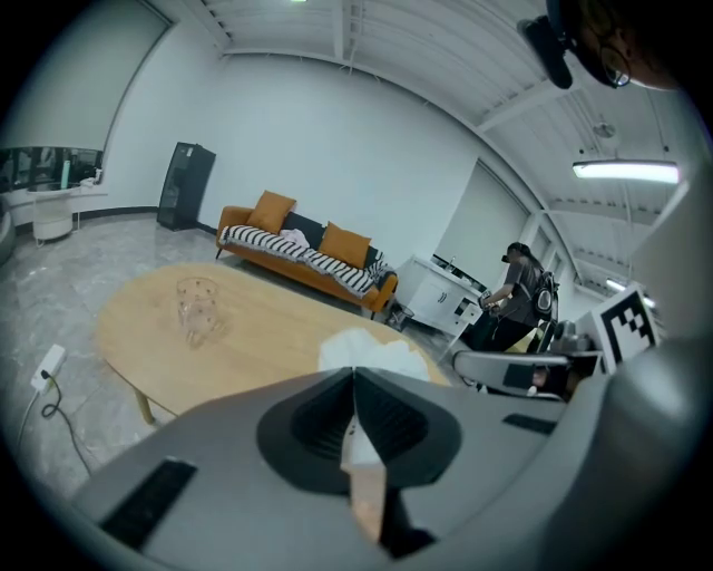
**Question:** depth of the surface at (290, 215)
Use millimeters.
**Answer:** 1761 millimeters

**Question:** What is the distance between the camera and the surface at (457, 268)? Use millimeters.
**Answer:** 2324 millimeters

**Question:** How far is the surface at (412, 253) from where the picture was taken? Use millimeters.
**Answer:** 2056 millimeters

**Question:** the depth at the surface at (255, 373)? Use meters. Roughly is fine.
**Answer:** 0.27 meters

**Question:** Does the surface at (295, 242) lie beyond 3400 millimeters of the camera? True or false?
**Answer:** False

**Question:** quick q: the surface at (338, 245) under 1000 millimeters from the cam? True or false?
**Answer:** False

